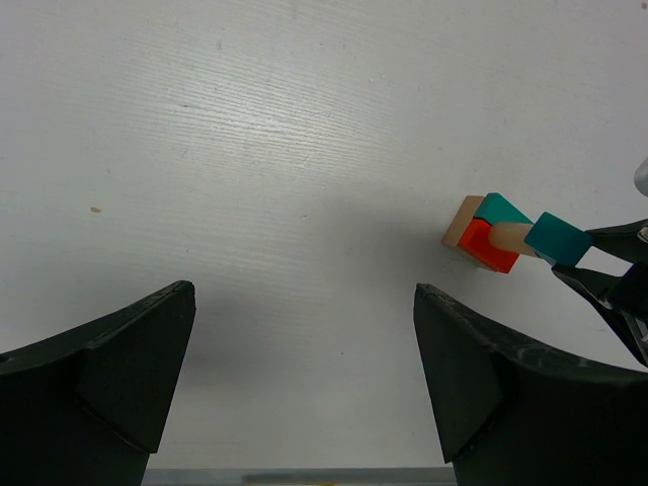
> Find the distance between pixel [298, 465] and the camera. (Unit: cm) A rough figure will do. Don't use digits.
thirty-six centimetres
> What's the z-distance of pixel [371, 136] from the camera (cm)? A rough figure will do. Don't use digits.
thirty-three centimetres
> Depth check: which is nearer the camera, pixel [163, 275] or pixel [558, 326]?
pixel [163, 275]
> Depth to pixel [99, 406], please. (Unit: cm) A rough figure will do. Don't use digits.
nine centimetres
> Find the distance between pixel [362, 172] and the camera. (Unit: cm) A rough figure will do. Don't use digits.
thirty-four centimetres
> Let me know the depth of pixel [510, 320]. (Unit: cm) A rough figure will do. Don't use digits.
thirty-nine centimetres
